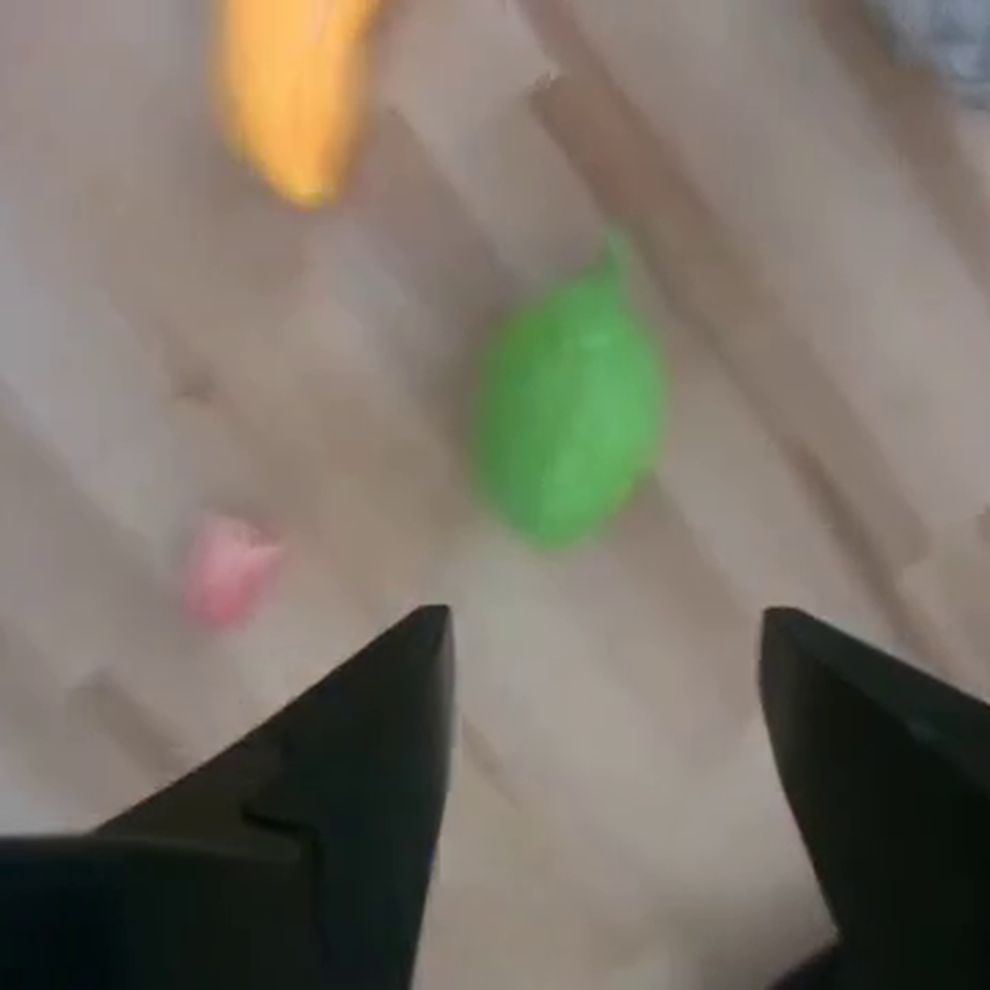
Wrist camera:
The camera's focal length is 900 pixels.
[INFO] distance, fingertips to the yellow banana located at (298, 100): 17.0 cm.
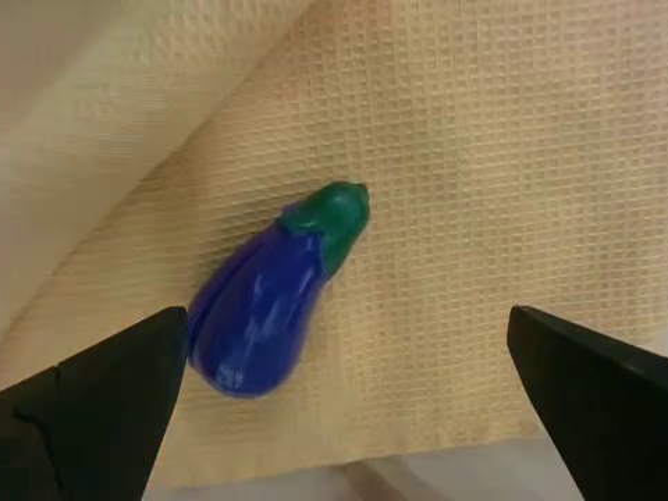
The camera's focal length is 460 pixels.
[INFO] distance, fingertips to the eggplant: 3.0 cm.
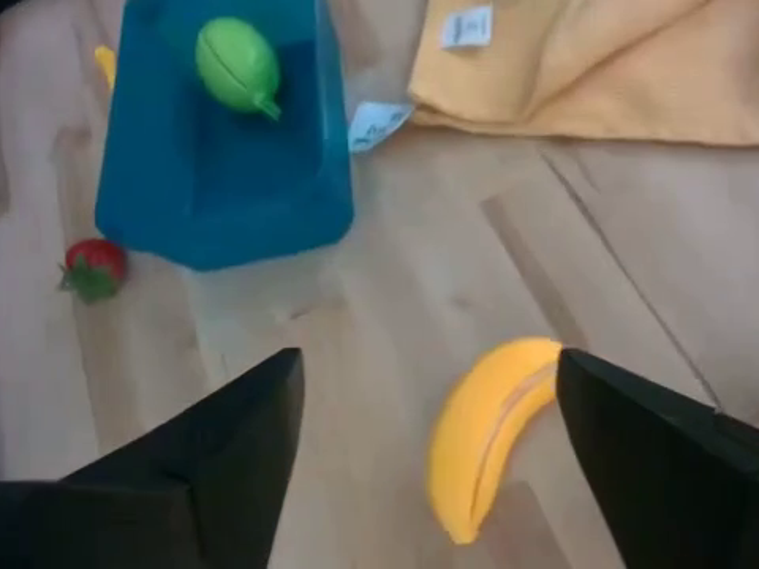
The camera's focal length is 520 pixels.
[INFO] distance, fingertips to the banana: 11.2 cm.
